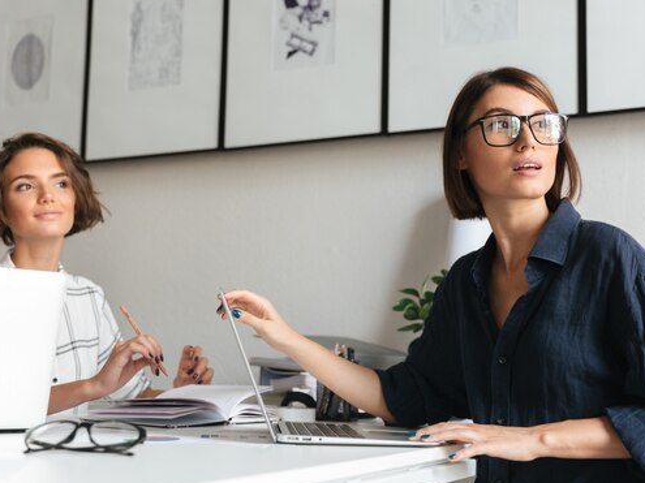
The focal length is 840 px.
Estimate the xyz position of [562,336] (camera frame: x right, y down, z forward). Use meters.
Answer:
(0.37, 0.15, 1.30)

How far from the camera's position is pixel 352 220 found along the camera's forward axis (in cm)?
248

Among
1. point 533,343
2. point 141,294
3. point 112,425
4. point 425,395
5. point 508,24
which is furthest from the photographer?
point 141,294

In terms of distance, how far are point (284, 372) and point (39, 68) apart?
5.47 ft

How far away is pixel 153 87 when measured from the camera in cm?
282

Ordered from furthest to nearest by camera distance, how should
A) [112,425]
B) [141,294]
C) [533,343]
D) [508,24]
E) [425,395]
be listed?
[141,294]
[508,24]
[425,395]
[533,343]
[112,425]

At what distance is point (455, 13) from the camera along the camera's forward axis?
233cm

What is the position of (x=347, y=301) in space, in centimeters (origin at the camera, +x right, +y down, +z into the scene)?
(7, 18, 247)

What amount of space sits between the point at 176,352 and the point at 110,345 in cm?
50

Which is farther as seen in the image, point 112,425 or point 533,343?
point 533,343

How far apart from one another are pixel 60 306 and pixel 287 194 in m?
1.50

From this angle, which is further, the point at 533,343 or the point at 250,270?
the point at 250,270

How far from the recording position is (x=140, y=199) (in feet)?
9.40

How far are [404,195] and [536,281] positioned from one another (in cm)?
107

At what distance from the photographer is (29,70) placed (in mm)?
3090

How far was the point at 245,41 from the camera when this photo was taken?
2.66 metres

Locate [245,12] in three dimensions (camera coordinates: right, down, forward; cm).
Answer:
(-24, -73, 267)

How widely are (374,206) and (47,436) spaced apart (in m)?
1.47

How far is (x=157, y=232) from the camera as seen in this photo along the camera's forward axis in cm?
283

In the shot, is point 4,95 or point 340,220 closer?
point 340,220

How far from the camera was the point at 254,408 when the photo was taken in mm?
1528

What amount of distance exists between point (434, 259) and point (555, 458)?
42.7 inches

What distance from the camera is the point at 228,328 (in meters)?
2.63
